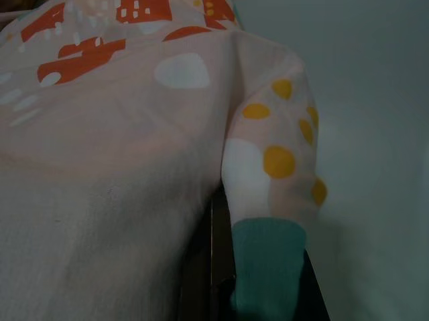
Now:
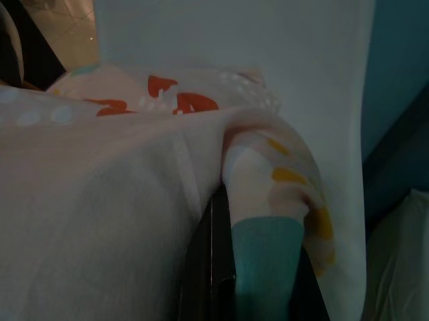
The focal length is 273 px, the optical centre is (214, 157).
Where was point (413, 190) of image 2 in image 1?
out of view
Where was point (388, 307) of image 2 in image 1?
out of view
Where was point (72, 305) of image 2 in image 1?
on the gripper
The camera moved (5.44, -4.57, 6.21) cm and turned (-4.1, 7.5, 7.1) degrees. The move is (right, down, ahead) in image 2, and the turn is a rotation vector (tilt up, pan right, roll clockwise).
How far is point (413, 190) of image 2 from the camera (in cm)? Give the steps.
Same point in image 1: out of view, so can't triangulate
Depth ≈ 47.4 cm
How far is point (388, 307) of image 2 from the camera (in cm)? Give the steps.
Same point in image 1: out of view, so can't triangulate
Depth ≈ 38.5 cm
